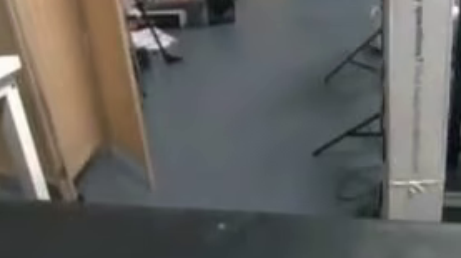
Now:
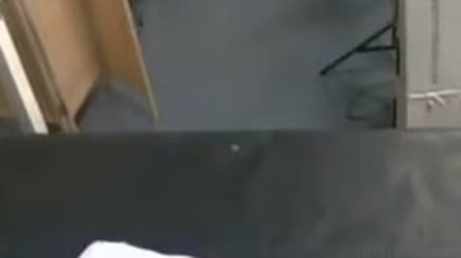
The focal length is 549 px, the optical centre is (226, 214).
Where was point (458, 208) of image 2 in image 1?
out of view
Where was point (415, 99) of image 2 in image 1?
[397, 185]
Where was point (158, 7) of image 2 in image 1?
[163, 81]
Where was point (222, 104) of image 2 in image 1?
[217, 176]
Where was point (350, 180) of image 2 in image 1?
out of view
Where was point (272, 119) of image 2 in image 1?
[264, 193]
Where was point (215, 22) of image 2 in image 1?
[215, 98]
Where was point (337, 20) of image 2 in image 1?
[330, 105]
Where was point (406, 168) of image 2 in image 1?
[370, 255]
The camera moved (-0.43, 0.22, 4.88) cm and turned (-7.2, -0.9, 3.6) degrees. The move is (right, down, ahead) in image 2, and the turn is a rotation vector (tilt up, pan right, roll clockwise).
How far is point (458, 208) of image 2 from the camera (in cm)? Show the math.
In image 1: out of view, so can't triangulate
Depth: about 32.8 cm
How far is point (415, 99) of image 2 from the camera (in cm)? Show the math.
In image 1: (397, 185)
Lens distortion: small
Corrected for the turn = (397, 185) rotated by (7.2, 0.9, -3.6) degrees = (405, 103)
Parallax in x = 405 - 415 = -10 px
Pixels from centre = 405 - 226 = 179 px
Depth = (focal length * move right - pixels from centre * move ahead) / parallax = (549 * (-0.43) - 179 * 4.88) / (-10) = (-236.07 - 873.52) / (-10) = -1109.59 / (-10) = 111.0 cm
